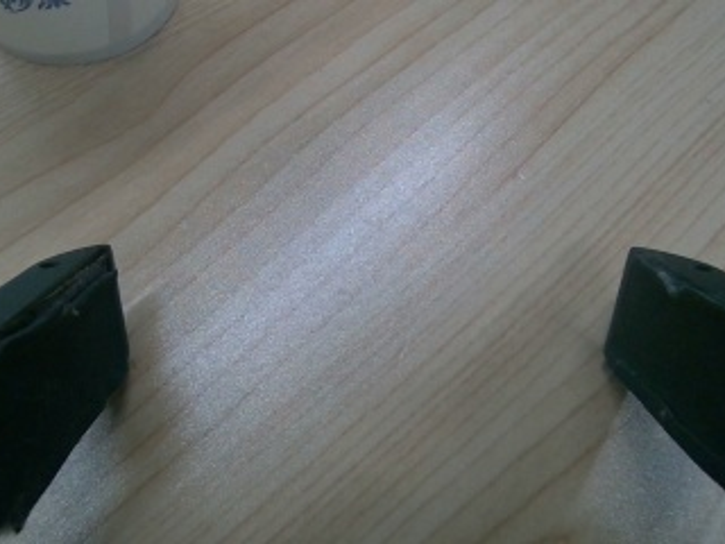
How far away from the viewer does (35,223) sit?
0.102 meters

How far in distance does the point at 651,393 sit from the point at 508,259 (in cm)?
3.7

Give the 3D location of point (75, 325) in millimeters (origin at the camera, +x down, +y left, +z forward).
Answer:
(8, 41, 68)

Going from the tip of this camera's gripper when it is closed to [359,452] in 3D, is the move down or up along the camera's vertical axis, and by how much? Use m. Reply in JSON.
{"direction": "down", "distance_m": 0.037}

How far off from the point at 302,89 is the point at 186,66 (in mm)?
30

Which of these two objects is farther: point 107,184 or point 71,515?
point 107,184

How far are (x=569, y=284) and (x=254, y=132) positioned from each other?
3.07 inches

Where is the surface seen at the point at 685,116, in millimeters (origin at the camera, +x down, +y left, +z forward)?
(-38, -79, 125)

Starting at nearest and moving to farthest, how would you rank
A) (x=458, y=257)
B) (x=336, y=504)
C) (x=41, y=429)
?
(x=41, y=429), (x=336, y=504), (x=458, y=257)

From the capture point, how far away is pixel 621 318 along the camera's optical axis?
8.4 cm

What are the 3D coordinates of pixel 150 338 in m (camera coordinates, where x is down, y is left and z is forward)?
(0.013, 0.042, 0.094)

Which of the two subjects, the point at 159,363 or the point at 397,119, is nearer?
the point at 159,363

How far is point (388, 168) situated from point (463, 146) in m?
0.019

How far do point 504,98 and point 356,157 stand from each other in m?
0.041

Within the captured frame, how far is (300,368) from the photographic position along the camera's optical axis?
9.4 centimetres

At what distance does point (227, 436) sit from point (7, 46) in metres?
0.108

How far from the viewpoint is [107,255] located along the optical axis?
0.256ft

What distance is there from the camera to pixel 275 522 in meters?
0.084

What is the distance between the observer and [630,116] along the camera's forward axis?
0.124 metres

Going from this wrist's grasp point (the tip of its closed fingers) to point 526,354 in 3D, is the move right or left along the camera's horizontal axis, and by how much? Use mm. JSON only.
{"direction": "right", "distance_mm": 34}

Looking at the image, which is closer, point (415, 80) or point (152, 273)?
point (152, 273)

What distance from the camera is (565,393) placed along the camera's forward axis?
9.6 centimetres

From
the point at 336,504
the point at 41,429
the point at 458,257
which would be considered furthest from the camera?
the point at 458,257

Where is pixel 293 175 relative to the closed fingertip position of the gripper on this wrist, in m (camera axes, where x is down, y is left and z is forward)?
(-0.017, 0.014, 0.003)

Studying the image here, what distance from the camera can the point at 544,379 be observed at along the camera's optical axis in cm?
9.7

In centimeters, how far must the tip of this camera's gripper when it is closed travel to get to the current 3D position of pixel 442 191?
2.4

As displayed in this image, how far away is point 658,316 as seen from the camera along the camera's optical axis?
77mm
